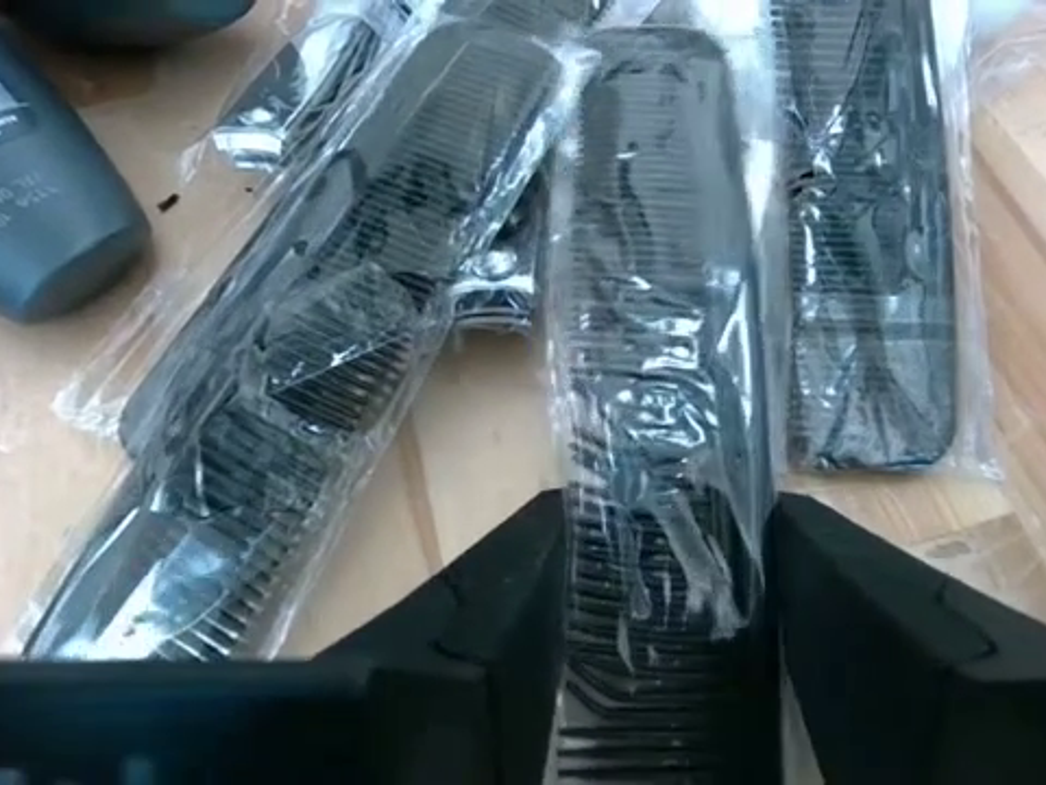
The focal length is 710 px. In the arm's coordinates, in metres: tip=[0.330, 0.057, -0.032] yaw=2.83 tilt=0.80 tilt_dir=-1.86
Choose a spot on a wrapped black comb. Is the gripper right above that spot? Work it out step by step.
Wrapped black comb: pixel (654, 415)
Going straight down, the gripper lands at: (669, 516)
Error right in the image ~ -0.003 m
Error up in the image ~ 0.009 m
Image right, in the arm's axes = (cos(yaw), sin(yaw)) = (cos(2.83), sin(2.83)) = (-0.952, 0.307)
Image up, in the arm's axes = (-sin(yaw), cos(yaw)) = (-0.307, -0.952)
Move = error right * image right + error up * image up = -0.003 * (-0.952, 0.307) + 0.009 * (-0.307, -0.952) = (0.000, -0.009) m
Goal = tip + move = (0.330, 0.057) + (0.000, -0.009) = (0.330, 0.048) m
Distance to move = sqrt(0.000**2 + (-0.009)**2) = 0.009 m
Lined up (within 0.02 m)? 0.009 < 0.02, so yes
